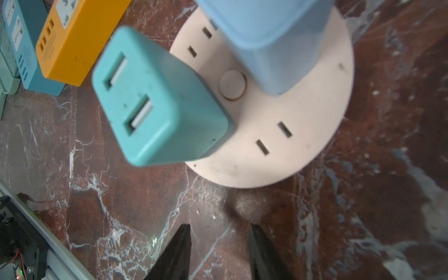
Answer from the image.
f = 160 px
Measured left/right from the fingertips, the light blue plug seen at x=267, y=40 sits 1.1 cm right.
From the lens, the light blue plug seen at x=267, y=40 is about 3.7 cm away.
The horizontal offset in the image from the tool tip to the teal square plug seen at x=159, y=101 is 1.7 cm left.
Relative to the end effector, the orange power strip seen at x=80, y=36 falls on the left.
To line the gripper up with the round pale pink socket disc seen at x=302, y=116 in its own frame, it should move 3.9 cm right and 6.5 cm up.
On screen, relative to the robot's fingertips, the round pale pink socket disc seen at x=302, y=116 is higher.
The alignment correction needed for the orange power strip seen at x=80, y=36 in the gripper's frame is 14.3 cm left and 10.6 cm up.
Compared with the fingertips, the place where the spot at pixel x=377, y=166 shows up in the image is higher.
